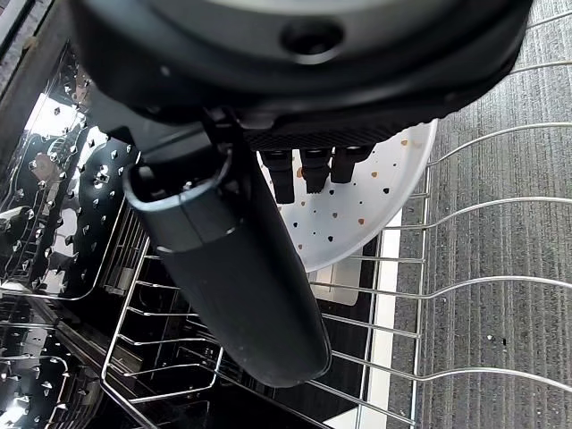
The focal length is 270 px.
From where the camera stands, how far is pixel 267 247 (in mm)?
75

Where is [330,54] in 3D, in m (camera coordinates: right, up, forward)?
(0.009, 0.033, 0.053)

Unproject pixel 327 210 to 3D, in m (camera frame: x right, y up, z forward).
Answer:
(0.034, 0.011, 0.214)

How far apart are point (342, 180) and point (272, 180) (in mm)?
63

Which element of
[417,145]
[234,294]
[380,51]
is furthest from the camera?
[417,145]

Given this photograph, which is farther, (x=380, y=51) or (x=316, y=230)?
(x=316, y=230)

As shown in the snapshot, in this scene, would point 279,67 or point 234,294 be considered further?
point 234,294

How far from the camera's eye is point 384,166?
7.36 inches

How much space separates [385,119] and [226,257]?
5.2 cm

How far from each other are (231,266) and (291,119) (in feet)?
0.130

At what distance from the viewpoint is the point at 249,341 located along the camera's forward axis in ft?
0.286

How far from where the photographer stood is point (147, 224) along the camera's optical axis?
6.4cm

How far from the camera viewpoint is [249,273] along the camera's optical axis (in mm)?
75

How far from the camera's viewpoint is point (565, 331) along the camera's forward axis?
0.402m

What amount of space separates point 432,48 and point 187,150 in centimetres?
5.3

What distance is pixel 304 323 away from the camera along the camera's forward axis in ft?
0.309

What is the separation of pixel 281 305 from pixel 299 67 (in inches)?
2.52

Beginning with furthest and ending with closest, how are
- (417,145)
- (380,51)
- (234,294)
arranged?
(417,145) > (234,294) > (380,51)

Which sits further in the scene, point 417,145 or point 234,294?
point 417,145

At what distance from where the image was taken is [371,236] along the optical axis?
0.604 feet

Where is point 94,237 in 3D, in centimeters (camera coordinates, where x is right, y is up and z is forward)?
(-23.7, -1.6, 34.1)

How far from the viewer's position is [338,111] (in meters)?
0.062

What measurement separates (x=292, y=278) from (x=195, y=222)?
37 mm
